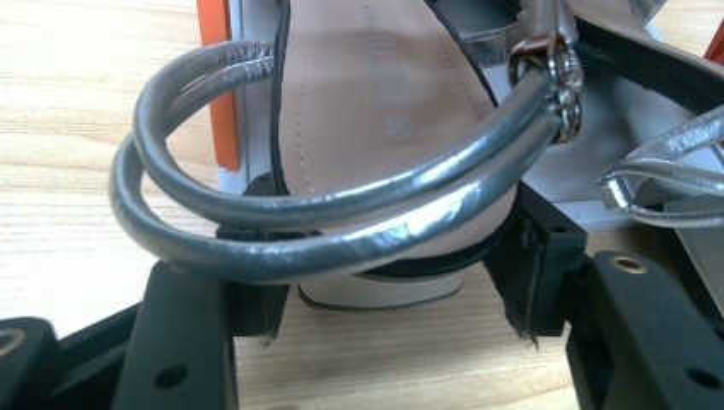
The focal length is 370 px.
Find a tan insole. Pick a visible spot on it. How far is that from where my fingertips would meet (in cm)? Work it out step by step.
Where the fingertips would meet: at (394, 211), depth ≈ 11.2 cm
Tan insole: at (385, 98), depth ≈ 8.7 cm
Ahead = object depth - fingertip depth = 8.7 - 11.2 = -2.5 cm
Right of the fingertips ≈ -0.4 cm
Down from the fingertips ≈ -2.7 cm
Total distance = sqrt(ahead^2 + right^2 + down^2) = sqrt((-2.5)^2 + (-0.4)^2 + (-2.7)^2) = 3.7 cm
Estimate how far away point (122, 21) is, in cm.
15.4
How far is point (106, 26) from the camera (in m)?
0.152
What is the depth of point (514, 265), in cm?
8.4
